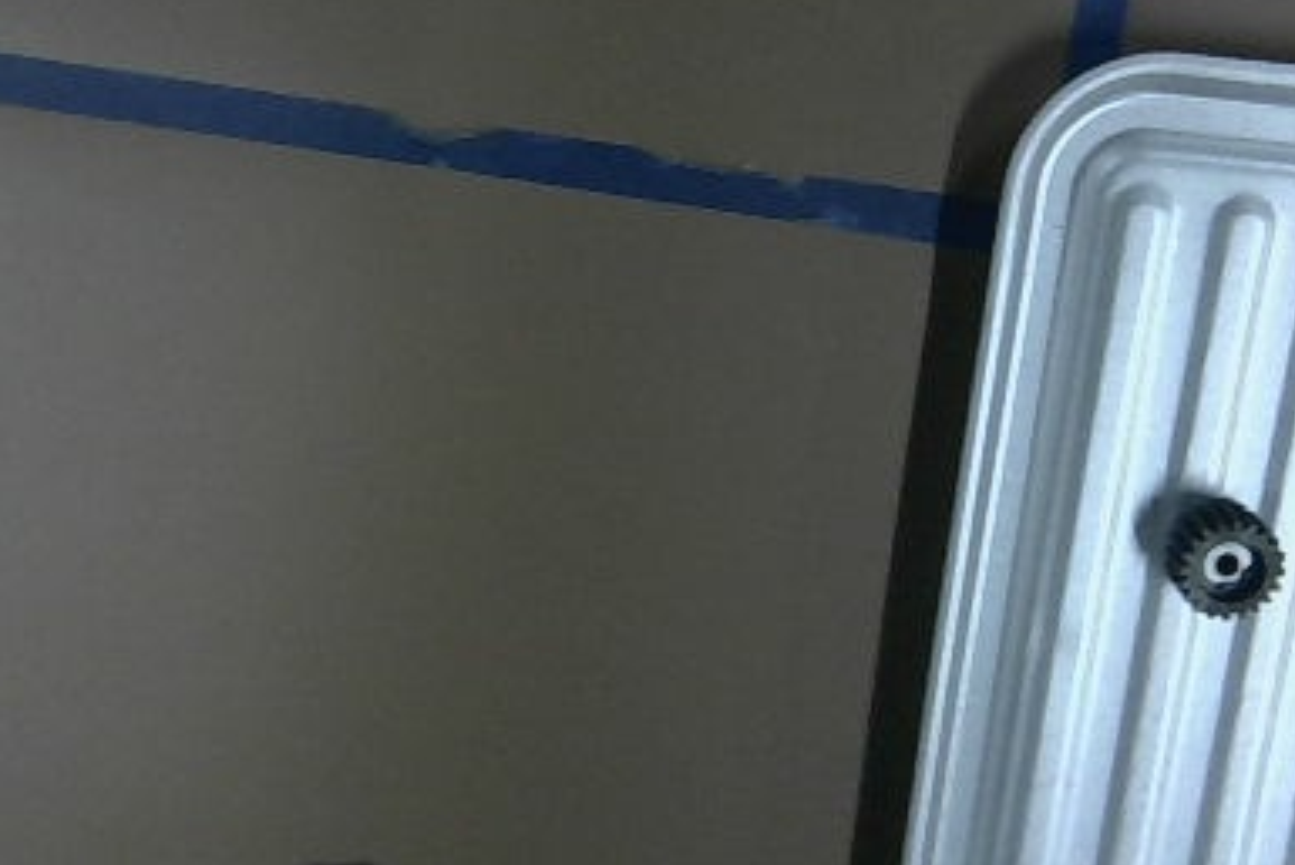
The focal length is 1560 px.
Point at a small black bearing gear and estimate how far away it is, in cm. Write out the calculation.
Position in the image: (1219, 550)
Endpoints: (1180, 516), (1266, 602)
Apparent size = √((1266 - 1180)² + (602 - 516)²) = 122 px
Actual size ≈ 2.3 cm
Distance from the camera = focal length × actual size / apparent size = 1560 × 2.3 / 122 = 29.4 cm
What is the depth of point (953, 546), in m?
0.31
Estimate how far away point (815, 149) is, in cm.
30.4
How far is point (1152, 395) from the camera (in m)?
0.31
